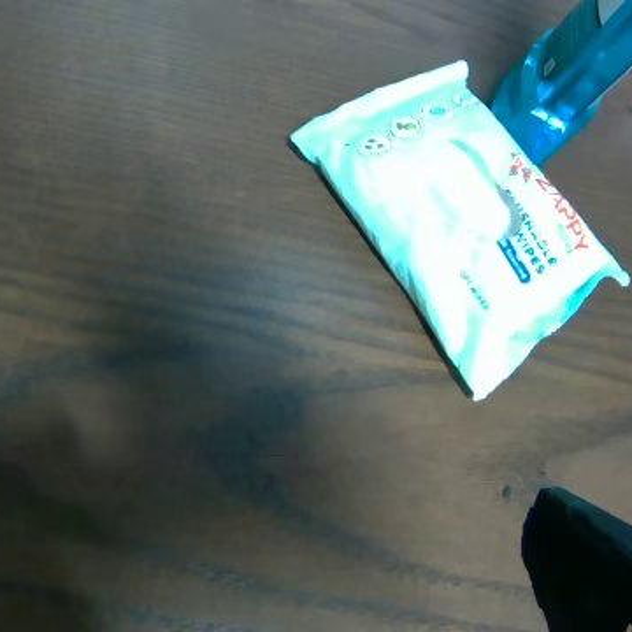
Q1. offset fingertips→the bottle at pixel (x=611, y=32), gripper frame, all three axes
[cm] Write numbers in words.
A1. fourteen centimetres right / eight centimetres up / seventeen centimetres forward

